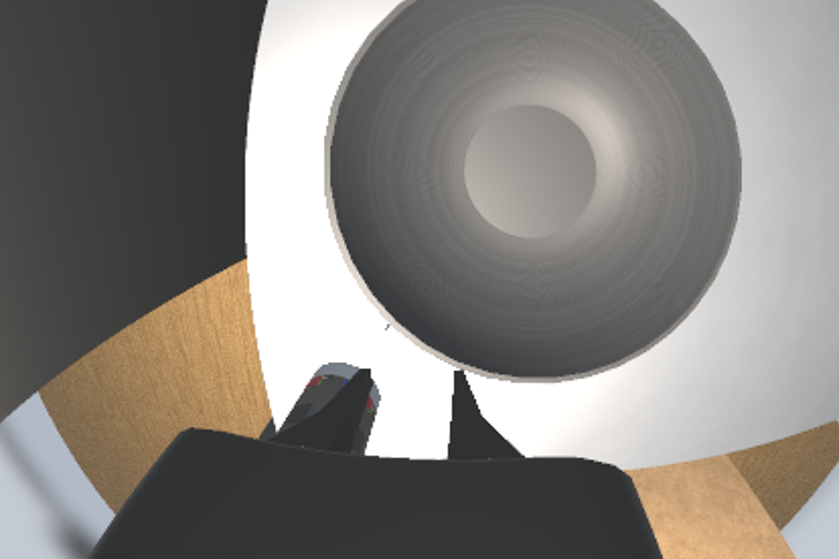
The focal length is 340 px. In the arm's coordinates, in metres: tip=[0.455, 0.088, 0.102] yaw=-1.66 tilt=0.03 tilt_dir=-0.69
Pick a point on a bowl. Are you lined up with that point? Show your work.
Bowl: at (531, 171)
Where the gripper would land: (427, 307)
Gap right in the image: about 0.055 m
Gap up in the image: about 0.072 m
Image right, in the arm's axes = (cos(yaw), sin(yaw)) = (cos(-1.66), sin(-1.66)) = (-0.089, -0.996)
Image up, in the arm's axes = (-sin(yaw), cos(yaw)) = (0.996, -0.089)
Move = gap right * image right + gap up * image up = 0.055 * (-0.089, -0.996) + 0.072 * (0.996, -0.089) = (0.067, -0.061) m
New position = tip + move = (0.455, 0.088) + (0.067, -0.061) = (0.522, 0.027) m
Distance to move = sqrt(0.067^2 + (-0.061)^2) = 0.091 m
Lined up (within 0.02 m)? 0.091 >= 0.02, so no
